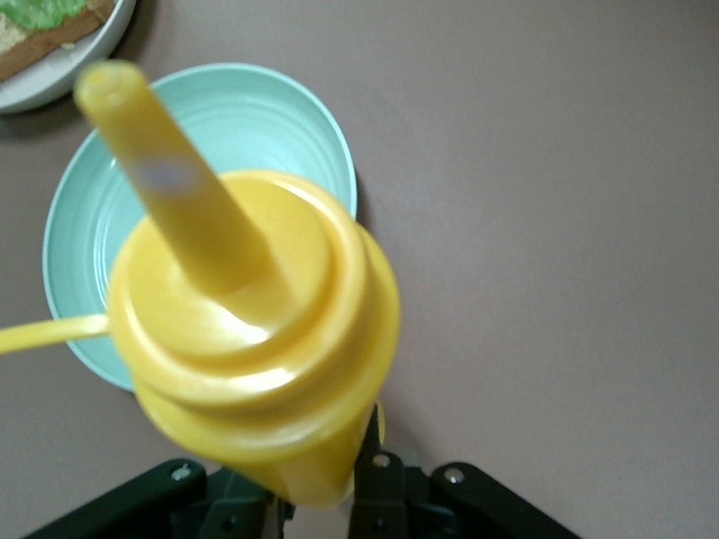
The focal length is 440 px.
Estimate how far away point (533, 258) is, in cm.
22.6
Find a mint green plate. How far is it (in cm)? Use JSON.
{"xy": [248, 117], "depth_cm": 27.5}
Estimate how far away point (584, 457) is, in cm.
19.9
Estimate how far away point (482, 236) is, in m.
0.23
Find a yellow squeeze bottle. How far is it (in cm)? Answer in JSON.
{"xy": [253, 300], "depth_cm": 5.9}
